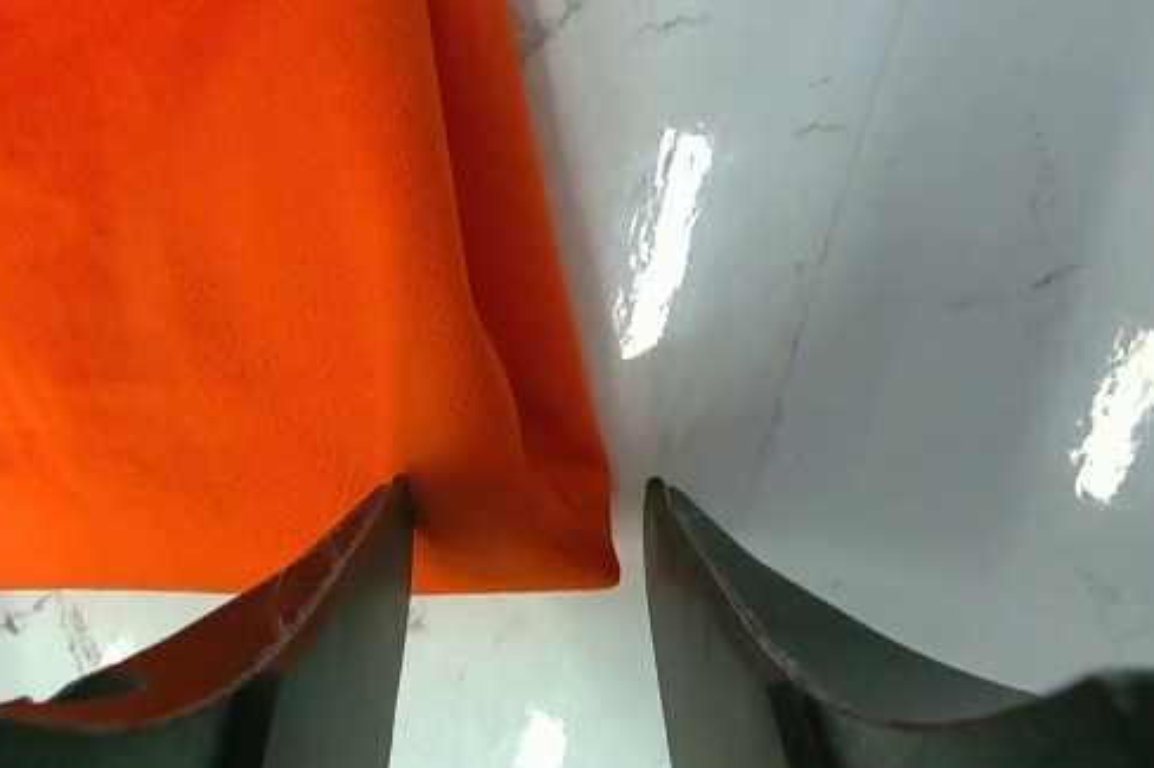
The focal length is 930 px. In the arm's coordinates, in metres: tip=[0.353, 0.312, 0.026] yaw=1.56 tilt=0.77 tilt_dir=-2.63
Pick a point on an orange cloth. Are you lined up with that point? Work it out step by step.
Orange cloth: at (173, 246)
Where the gripper would land, going straight down: (527, 509)
Gap right in the picture ≈ -0.064 m
Gap up in the picture ≈ 0.041 m
Picture right, in the arm's axes = (cos(yaw), sin(yaw)) = (cos(1.56), sin(1.56)) = (0.011, 1.000)
Picture up, in the arm's axes = (-sin(yaw), cos(yaw)) = (-1.000, 0.011)
Move = gap right × picture right + gap up × picture up = -0.064 × (0.011, 1.000) + 0.041 × (-1.000, 0.011) = (-0.042, -0.064) m
Target = tip + move = (0.353, 0.312) + (-0.042, -0.064) = (0.311, 0.248) m
Length of the move = √((-0.042)² + (-0.064)²) = 0.077 m
Lined up (within 0.02 m)? 0.077 ≥ 0.02, so no
